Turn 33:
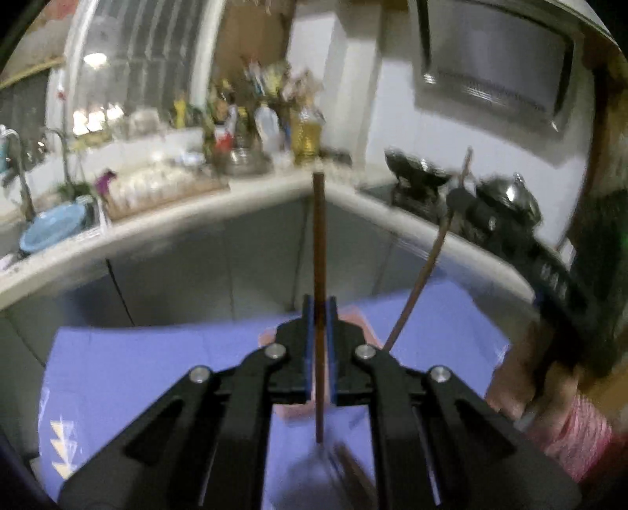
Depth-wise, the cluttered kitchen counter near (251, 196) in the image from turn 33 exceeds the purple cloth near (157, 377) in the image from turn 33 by 42.8 cm.
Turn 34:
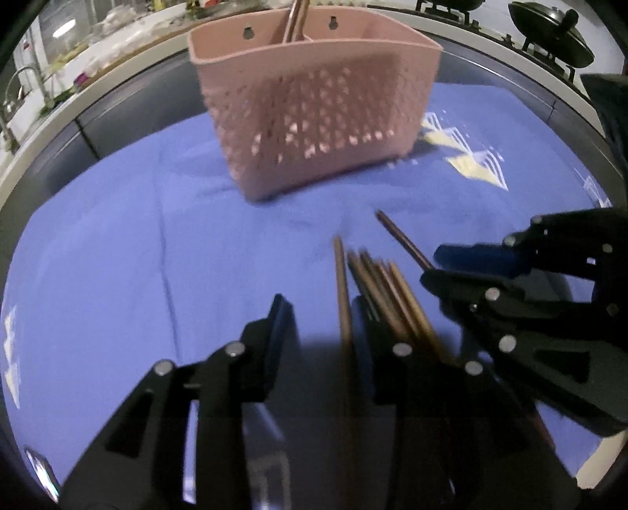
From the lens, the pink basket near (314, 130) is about 13.5 cm away.
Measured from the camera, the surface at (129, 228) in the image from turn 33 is 45.2 cm away.
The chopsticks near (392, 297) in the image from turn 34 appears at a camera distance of 12.6 cm.
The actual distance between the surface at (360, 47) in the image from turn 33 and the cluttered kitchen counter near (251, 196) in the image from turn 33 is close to 103.9 cm.
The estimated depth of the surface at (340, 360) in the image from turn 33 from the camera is 8.2 cm.
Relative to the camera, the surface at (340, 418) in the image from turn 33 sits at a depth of 31.0 cm.
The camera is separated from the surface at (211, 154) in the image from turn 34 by 19.8 cm.
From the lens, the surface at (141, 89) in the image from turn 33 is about 75.1 cm away.
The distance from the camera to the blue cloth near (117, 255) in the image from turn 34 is 14.3 cm.
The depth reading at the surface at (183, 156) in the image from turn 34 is 20.1 cm.
